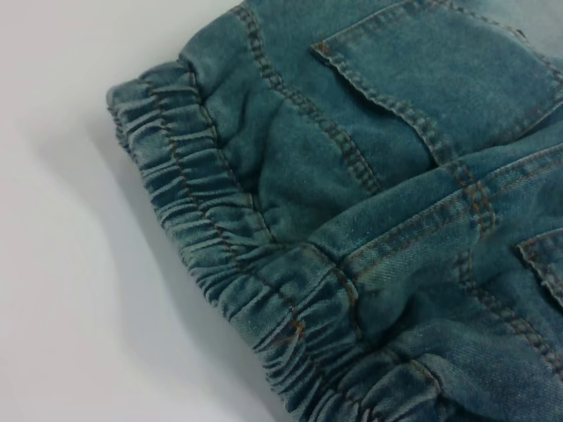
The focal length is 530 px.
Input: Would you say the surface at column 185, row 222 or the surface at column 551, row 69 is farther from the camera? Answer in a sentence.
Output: Measured from the camera, the farther of the surface at column 185, row 222 and the surface at column 551, row 69 is the surface at column 551, row 69.
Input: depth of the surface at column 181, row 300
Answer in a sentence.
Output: The surface at column 181, row 300 sits 0.241 m from the camera.
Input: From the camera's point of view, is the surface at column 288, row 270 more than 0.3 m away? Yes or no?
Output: No.
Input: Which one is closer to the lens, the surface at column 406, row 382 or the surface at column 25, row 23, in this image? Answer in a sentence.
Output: Of the two, the surface at column 406, row 382 and the surface at column 25, row 23, the one nearest the camera is the surface at column 406, row 382.
